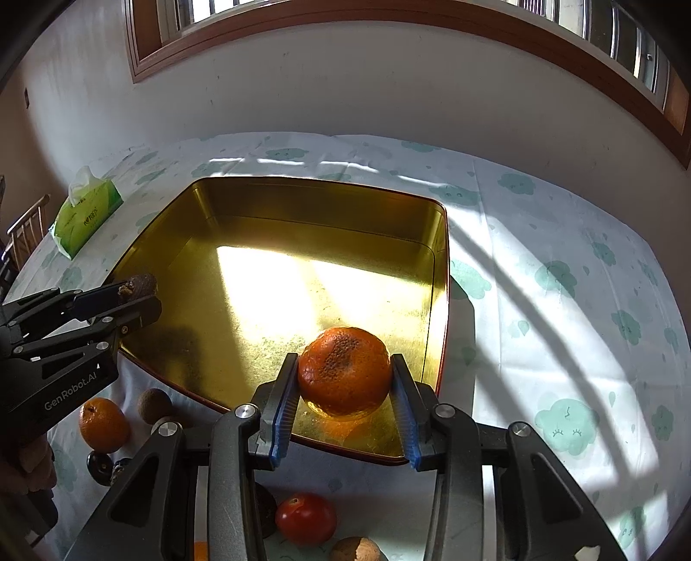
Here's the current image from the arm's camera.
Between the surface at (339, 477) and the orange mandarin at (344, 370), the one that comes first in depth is the orange mandarin at (344, 370).
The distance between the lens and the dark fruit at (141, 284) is 14 centimetres.
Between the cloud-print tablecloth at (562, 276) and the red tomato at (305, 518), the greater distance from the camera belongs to the cloud-print tablecloth.
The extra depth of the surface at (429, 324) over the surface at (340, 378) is 8 centimetres.
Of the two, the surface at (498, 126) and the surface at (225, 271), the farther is the surface at (498, 126).
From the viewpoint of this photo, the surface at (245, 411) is 7 centimetres away.
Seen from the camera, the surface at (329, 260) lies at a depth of 21 centimetres.
